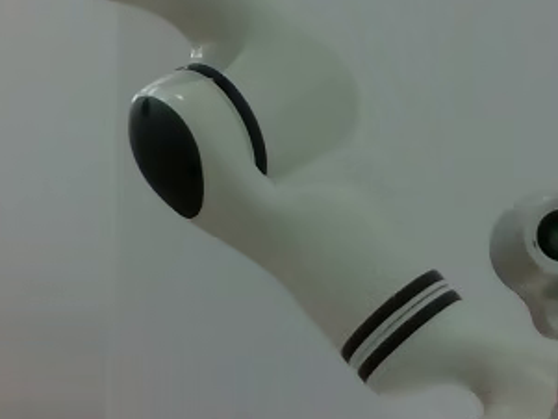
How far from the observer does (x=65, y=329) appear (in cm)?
138.5

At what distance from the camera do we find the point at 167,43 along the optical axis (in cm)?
77.0

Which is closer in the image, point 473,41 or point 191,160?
point 191,160

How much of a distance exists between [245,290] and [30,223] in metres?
0.66

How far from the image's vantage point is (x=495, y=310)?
0.78m

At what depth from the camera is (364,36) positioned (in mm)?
776

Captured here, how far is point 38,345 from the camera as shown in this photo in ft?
4.59

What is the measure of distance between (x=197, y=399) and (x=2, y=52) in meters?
0.71

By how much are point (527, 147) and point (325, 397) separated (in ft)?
0.73

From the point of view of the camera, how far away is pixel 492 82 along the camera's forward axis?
0.77 meters

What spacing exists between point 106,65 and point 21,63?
10.8 centimetres

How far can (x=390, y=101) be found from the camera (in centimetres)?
77.7

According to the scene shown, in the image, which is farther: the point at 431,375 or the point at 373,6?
the point at 373,6

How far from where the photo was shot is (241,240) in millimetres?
456

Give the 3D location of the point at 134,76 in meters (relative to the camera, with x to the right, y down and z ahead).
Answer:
(-0.099, -0.091, 0.776)

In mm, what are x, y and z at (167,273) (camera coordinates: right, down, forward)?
(-77, 45, 787)

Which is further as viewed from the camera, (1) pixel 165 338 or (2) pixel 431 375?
(1) pixel 165 338

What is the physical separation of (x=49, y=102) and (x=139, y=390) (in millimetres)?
640

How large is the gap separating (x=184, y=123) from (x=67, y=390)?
1014mm

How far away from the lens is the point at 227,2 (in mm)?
455

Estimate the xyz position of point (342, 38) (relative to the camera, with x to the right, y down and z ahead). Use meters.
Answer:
(0.044, -0.119, 0.777)
